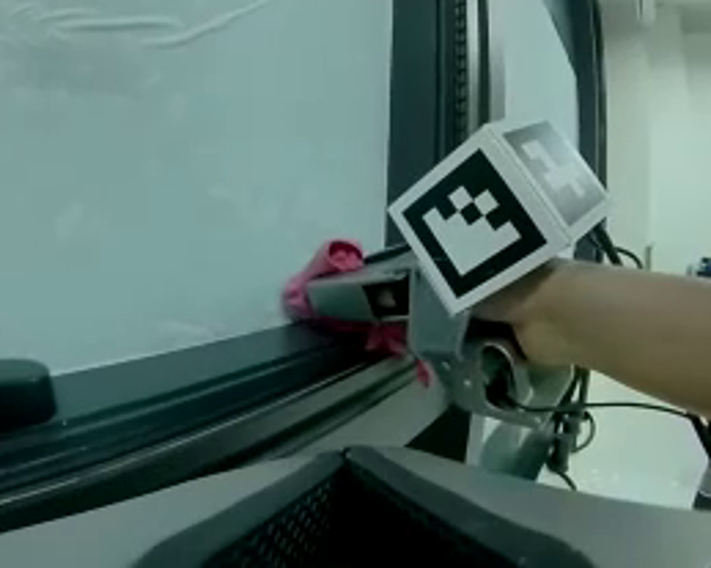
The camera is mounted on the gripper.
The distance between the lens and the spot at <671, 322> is 176 mm.
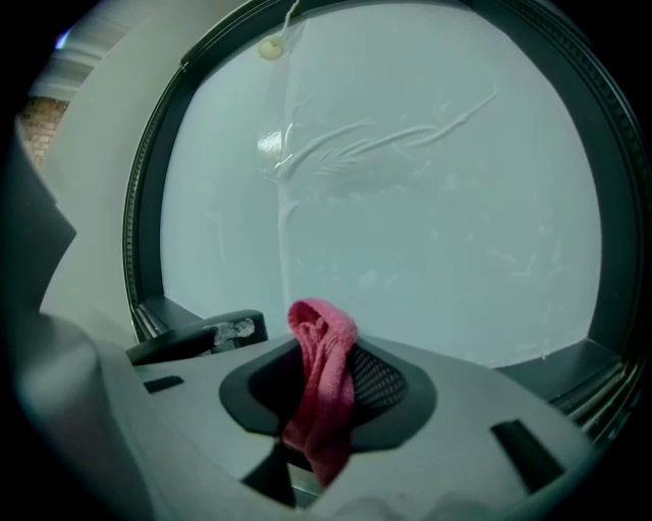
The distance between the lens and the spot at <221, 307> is 182 mm.
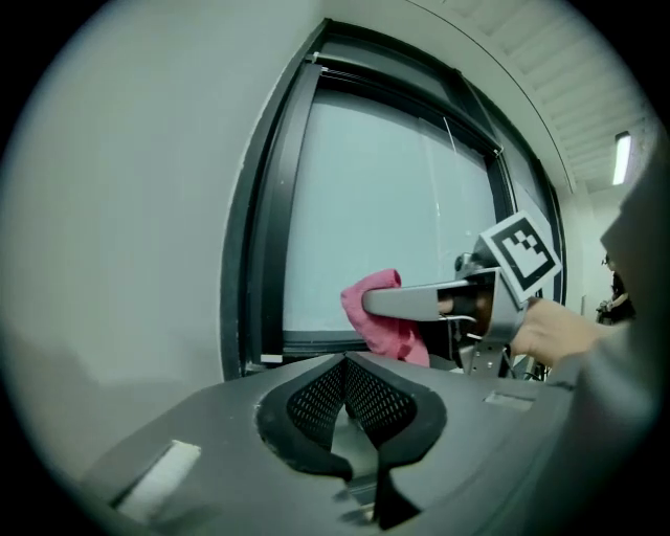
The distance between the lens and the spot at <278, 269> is 231 mm.
